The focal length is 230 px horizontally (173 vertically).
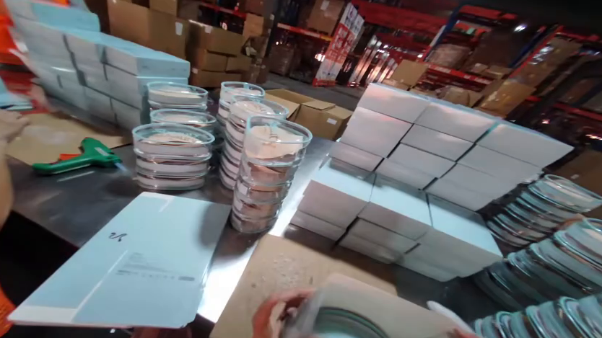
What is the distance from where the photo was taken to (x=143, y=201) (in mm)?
501

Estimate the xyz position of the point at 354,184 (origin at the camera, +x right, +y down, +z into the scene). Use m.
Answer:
(0.127, 0.049, 0.541)

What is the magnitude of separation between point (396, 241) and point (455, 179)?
24.9cm

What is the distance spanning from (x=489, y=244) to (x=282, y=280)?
42.8cm

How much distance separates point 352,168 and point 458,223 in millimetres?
285

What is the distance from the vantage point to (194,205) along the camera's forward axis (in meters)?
0.527

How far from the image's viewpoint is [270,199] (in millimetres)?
505

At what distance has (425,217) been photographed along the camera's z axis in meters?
0.484

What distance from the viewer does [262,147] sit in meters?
0.403

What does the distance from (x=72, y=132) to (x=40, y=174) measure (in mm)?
241

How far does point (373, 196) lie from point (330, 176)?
117 mm

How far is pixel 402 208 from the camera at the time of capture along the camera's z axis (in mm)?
492

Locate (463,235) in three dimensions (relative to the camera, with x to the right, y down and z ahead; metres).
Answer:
(0.330, 0.179, 0.466)

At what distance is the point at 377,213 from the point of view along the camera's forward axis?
49.3 centimetres

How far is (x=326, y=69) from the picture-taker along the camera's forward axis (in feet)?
24.654

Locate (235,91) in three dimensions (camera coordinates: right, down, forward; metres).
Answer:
(-0.186, -0.294, 0.653)

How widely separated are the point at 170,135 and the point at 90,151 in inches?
10.97

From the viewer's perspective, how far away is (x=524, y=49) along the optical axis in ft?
17.903
